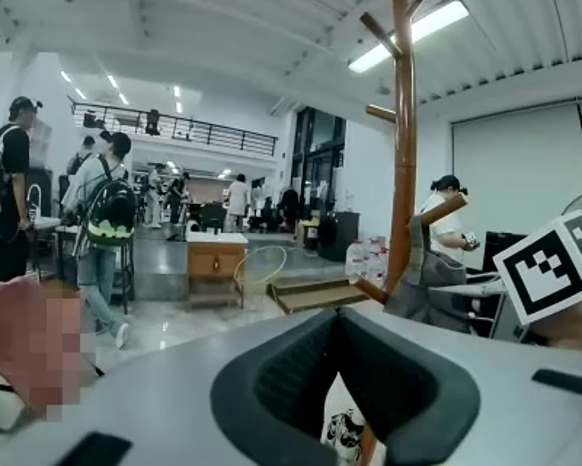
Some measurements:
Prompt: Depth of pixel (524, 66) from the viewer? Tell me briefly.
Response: I'd say 1.27 m.

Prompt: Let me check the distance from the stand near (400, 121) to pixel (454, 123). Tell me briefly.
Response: 3.78 m or so.

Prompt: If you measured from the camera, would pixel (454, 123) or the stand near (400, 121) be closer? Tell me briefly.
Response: Should be the stand near (400, 121).

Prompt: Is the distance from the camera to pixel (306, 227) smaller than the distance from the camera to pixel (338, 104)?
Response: No.

